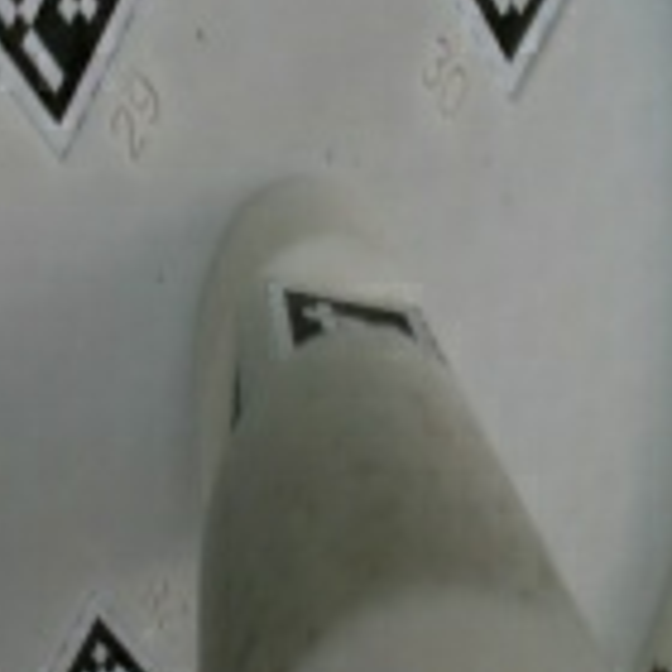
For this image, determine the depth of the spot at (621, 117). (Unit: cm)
Around 16.5 cm.

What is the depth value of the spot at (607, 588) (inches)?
I'd estimate 7.3 in.

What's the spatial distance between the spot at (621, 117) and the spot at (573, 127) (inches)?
Somewhere around 0.4 in.

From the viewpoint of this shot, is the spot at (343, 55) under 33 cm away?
yes

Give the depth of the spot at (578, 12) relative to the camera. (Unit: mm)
Estimated at 159 mm.

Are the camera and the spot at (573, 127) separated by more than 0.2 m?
no

